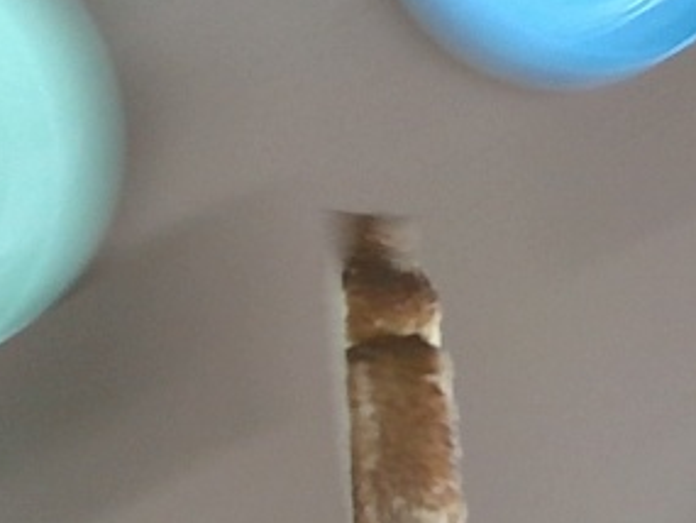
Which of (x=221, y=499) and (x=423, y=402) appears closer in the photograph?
(x=423, y=402)

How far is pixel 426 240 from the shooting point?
0.459 meters

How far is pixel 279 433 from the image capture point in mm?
476

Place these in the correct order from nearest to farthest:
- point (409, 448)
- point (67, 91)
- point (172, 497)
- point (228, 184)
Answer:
point (409, 448)
point (67, 91)
point (228, 184)
point (172, 497)

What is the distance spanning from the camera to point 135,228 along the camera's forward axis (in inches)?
16.69

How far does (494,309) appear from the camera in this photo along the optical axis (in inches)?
19.00

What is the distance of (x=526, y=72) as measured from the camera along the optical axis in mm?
440

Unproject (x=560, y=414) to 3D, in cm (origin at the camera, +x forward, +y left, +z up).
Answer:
(51.6, -11.9, -8.5)

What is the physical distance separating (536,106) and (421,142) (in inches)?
2.34

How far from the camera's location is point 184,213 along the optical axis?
42.7 cm

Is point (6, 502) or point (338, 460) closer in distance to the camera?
point (6, 502)

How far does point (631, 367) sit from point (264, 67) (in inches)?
10.35

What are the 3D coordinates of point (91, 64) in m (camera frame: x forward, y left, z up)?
(0.397, 0.101, 0.079)

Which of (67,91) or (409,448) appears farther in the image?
(67,91)

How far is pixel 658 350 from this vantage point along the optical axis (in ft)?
1.701

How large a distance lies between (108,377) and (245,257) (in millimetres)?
82

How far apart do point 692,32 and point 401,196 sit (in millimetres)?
158

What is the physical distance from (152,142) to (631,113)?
0.754ft

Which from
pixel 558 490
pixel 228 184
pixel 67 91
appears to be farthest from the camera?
pixel 558 490

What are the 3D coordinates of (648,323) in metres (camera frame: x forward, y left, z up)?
(0.511, -0.168, -0.035)

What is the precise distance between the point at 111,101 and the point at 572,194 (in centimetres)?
22.2

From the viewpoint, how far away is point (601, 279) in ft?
1.618

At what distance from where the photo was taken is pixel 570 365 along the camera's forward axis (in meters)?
0.507
